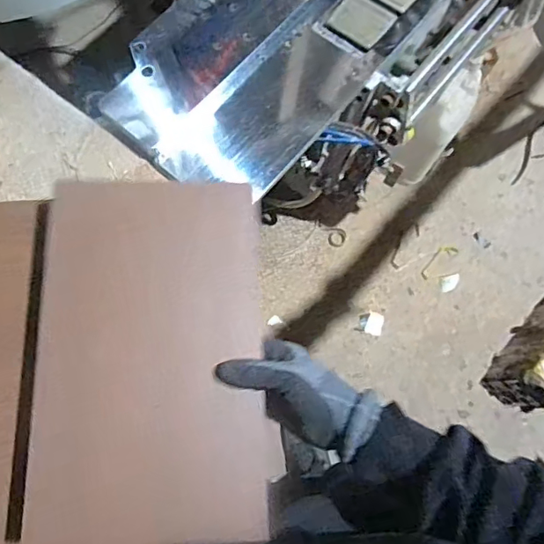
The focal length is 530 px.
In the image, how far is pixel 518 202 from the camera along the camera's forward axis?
1762 millimetres

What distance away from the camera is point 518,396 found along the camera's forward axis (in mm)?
671

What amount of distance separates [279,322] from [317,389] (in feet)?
3.560

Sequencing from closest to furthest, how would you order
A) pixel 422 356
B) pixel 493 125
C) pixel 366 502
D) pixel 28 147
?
pixel 366 502 → pixel 28 147 → pixel 422 356 → pixel 493 125

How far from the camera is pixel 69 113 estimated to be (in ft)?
2.110

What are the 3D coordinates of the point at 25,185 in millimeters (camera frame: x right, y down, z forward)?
(-310, -110, 625)

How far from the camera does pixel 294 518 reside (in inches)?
20.12

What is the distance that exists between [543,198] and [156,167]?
152.5 cm

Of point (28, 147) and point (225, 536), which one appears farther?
point (28, 147)

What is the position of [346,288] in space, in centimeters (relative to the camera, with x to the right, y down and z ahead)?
(21.8, 4.3, 165.4)

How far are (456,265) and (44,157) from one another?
1346mm

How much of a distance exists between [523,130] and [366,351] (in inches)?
35.70

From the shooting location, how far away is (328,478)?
1.677ft

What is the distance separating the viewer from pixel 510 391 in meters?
0.674

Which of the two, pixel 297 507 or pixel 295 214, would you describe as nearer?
pixel 297 507

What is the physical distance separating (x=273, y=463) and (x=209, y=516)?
0.082 metres

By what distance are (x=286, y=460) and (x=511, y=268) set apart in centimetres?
138.6

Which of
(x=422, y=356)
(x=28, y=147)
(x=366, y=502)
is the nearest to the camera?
(x=366, y=502)

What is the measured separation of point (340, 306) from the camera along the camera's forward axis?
1.647 meters

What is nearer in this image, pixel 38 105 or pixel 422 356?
pixel 38 105

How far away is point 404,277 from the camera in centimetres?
164.8

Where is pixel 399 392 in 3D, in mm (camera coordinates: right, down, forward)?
(355, 337, 1593)

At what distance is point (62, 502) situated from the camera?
499mm
